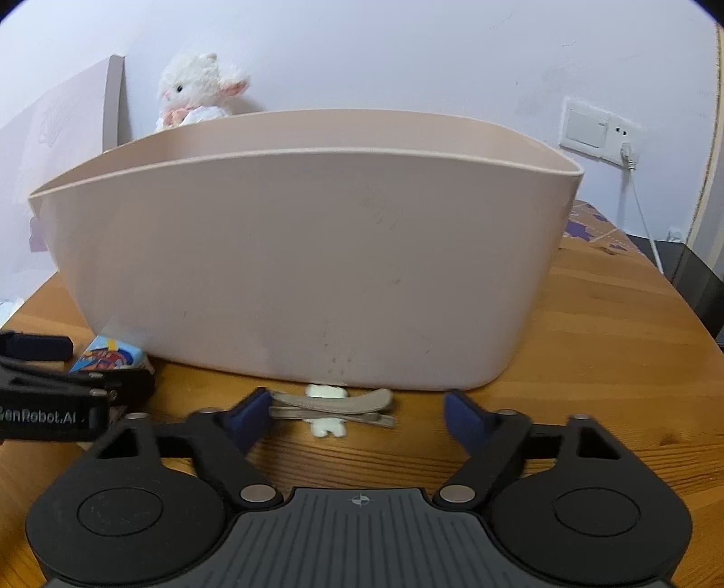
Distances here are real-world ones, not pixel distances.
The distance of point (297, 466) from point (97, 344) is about 14.1 cm.
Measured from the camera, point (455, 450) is 14.2 cm away.
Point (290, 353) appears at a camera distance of 14.7 cm.
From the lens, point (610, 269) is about 28.5 cm away.
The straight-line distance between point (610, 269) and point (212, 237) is 36.5 cm.
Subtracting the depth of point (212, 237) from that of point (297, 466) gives 3.0 cm.
